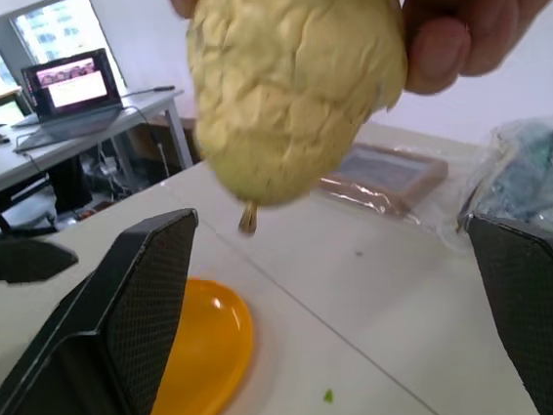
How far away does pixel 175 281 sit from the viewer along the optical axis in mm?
87

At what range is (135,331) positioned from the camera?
66mm

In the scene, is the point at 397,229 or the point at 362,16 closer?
the point at 362,16

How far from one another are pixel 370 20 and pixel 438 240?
387mm

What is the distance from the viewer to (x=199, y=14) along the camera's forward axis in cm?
9.7

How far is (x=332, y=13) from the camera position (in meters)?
0.086

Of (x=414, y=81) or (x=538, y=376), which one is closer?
(x=538, y=376)

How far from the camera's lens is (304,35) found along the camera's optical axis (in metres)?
0.086

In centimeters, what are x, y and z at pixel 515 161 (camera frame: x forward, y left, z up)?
(38.0, -23.7, 4.6)

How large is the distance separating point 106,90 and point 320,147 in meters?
1.630

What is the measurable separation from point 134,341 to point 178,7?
0.088 metres

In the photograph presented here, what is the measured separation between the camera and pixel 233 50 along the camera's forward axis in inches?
3.60

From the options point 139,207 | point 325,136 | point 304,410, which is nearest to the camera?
point 325,136

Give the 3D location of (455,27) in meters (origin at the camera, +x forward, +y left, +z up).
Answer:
(0.104, -0.049, 0.049)

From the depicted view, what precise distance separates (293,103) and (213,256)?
0.433 m

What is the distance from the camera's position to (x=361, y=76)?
93 millimetres

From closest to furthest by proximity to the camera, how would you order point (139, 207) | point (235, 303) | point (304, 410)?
point (304, 410) < point (235, 303) < point (139, 207)

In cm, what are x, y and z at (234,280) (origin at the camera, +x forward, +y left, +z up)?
(45.9, 4.9, -8.7)

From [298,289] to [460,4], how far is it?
0.345m

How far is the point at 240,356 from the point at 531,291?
315 millimetres

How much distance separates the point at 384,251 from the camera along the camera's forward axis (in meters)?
0.440

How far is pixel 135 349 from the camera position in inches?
2.60

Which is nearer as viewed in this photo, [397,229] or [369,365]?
[369,365]
